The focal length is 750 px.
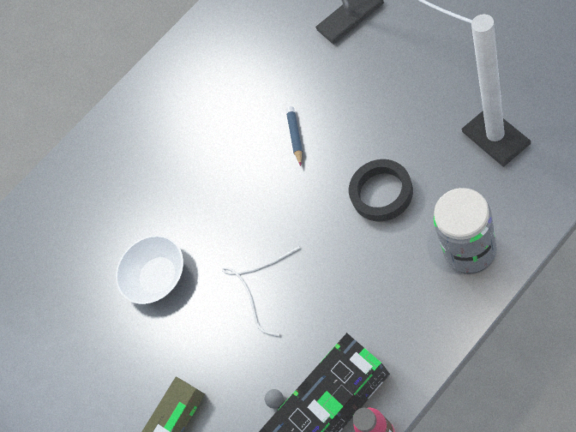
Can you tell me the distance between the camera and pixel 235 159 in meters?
1.388

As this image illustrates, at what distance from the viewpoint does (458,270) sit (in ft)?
3.797

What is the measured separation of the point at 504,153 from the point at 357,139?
0.261 m

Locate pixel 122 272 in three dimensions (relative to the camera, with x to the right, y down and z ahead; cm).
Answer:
(-29.2, 9.9, 132.4)

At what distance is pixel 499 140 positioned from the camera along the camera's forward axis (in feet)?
4.012

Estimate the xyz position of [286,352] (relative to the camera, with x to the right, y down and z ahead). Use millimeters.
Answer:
(-2, 218, 1193)

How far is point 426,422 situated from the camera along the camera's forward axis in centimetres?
184.0

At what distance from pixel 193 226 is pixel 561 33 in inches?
28.91

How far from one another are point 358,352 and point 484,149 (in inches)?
16.11

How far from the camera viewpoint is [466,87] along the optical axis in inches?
51.31

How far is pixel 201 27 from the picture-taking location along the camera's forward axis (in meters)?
1.560

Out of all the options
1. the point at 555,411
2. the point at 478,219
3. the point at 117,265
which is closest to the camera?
the point at 478,219

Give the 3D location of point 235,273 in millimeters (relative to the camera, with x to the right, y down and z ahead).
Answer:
(-90, 99, 1279)

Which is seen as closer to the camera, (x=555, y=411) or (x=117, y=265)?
(x=117, y=265)

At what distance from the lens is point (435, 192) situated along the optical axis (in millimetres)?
1235

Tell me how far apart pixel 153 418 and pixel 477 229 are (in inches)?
22.70

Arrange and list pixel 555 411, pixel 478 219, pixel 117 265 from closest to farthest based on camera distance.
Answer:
pixel 478 219 < pixel 117 265 < pixel 555 411

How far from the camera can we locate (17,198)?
1.509 metres

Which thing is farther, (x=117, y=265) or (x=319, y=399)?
(x=117, y=265)

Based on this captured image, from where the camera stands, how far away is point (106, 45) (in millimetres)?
2764

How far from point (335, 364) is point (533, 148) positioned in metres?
0.485

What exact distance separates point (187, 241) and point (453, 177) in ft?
1.580
